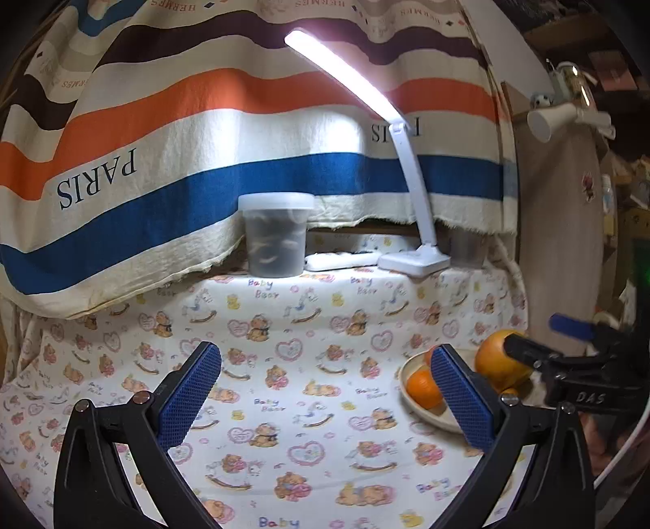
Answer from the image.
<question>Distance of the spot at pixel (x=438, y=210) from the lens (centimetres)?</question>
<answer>about 37.0 cm</answer>
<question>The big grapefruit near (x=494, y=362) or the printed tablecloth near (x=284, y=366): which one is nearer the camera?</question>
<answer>the big grapefruit</answer>
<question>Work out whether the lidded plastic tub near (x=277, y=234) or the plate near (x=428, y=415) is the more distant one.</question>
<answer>the lidded plastic tub</answer>
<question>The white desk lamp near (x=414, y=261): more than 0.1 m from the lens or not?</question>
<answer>yes</answer>
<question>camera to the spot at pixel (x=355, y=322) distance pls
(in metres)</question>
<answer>about 0.333 m</answer>
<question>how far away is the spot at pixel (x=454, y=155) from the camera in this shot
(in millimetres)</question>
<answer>about 318 mm</answer>
